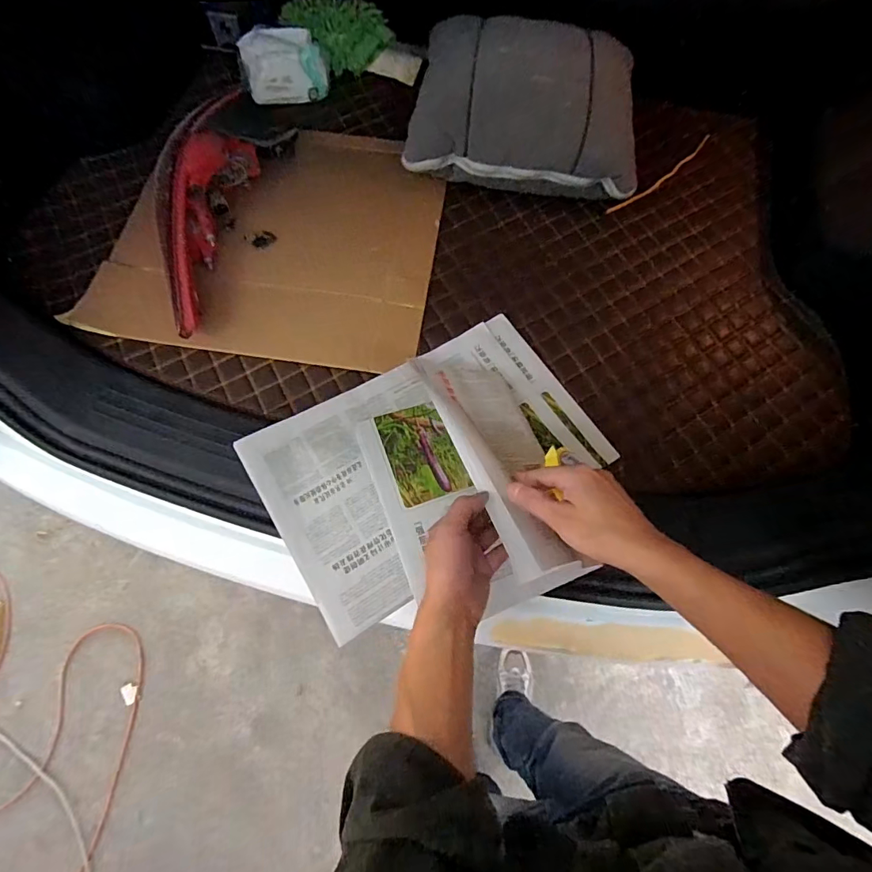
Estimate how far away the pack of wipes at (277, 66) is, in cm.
79.7
